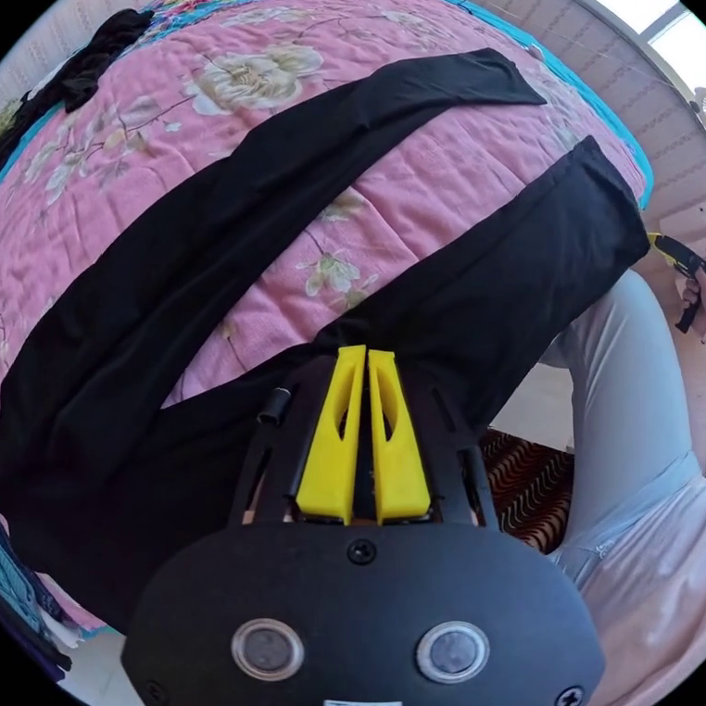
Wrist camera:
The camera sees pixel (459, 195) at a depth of 0.18 m.
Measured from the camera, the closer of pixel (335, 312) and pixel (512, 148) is pixel (335, 312).
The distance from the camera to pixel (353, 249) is 0.17 m.
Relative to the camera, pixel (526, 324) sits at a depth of 0.18 m.
